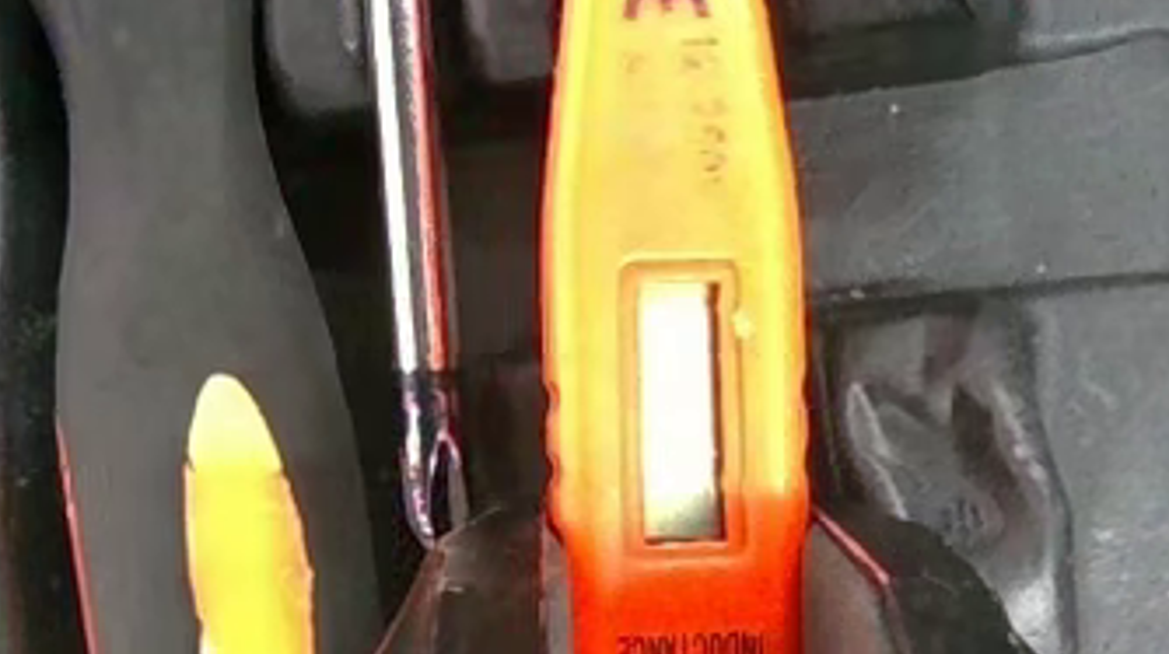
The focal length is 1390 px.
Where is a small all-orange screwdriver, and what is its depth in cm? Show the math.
Position in the image: (670, 222)
Edges: (545, 362), (808, 355)
Size in pixels = √((808 − 545)² + (362 − 355)²) = 263 px
True size ≈ 1.8 cm
Depth = focal length × true size ÷ size in pixels = 1390 × 1.8 ÷ 263 = 9.5 cm
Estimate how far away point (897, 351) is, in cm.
10.9
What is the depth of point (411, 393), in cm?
11.1
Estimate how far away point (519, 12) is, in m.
0.103
